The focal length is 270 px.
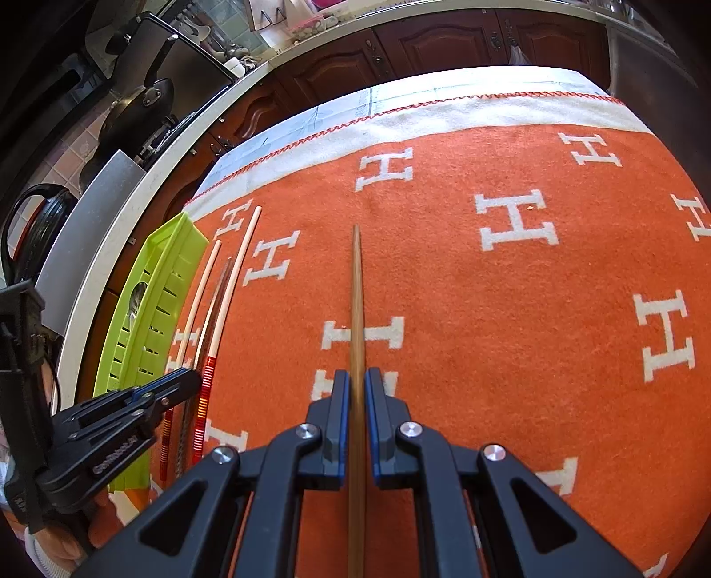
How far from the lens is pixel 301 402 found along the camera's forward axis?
13.9cm

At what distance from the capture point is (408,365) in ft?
0.409

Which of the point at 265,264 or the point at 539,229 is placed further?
the point at 265,264

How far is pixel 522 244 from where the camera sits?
0.123 meters

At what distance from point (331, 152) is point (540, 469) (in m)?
0.292

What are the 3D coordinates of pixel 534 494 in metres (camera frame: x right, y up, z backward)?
(0.047, -0.049, -0.046)

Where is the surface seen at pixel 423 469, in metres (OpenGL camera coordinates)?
(0.018, -0.043, -0.061)

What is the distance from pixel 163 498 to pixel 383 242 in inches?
6.38

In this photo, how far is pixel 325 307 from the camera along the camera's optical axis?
16.0 centimetres

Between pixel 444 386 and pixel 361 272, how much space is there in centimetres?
7.8

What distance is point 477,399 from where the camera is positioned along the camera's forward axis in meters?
0.105

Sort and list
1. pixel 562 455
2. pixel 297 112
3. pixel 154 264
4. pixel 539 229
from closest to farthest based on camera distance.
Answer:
pixel 562 455 → pixel 539 229 → pixel 154 264 → pixel 297 112

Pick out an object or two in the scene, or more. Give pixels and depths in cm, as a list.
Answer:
- brown wooden chopstick (357, 289): 14.9 cm
- orange cloth (488, 311): 11.9 cm

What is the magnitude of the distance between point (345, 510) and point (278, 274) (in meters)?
0.157

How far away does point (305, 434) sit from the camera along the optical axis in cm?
7.6

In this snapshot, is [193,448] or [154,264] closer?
[193,448]

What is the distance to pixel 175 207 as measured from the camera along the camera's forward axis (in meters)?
0.422

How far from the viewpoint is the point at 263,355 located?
0.538 ft
